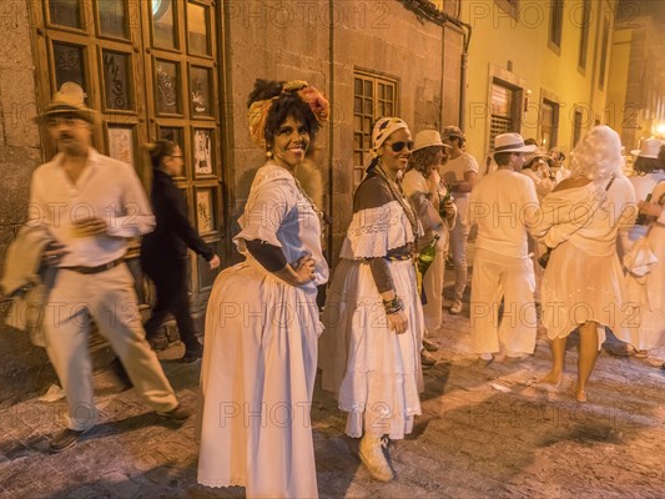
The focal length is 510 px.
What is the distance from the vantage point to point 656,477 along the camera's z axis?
2.93 metres

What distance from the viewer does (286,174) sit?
2348mm

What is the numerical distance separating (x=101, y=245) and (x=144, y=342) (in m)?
0.68

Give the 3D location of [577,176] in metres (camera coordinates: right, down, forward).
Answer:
(1.78, -0.53, 3.68)

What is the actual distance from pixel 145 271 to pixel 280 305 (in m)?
2.14

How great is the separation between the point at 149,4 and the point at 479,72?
773cm

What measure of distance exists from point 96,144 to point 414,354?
2920 mm

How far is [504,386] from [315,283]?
2408 millimetres

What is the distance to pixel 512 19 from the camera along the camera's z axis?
11590 millimetres

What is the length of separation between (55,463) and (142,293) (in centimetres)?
177

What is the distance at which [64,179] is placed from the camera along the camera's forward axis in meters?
2.95

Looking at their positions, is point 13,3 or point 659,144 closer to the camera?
point 13,3

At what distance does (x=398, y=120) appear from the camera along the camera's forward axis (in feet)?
10.3

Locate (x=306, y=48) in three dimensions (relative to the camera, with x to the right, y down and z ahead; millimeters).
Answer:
(-307, -2370, 5995)

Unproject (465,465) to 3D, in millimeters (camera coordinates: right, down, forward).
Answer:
(796, 1290, 3019)

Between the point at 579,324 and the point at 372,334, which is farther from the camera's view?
the point at 579,324

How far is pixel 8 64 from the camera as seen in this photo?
341 cm

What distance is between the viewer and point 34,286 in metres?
2.96

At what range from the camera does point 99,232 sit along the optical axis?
117 inches

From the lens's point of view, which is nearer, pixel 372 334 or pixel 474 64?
pixel 372 334

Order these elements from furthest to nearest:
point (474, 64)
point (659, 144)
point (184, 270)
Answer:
point (474, 64)
point (659, 144)
point (184, 270)

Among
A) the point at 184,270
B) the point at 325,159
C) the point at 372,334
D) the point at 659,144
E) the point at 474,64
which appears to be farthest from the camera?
the point at 474,64

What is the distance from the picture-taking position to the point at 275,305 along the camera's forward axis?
7.66ft
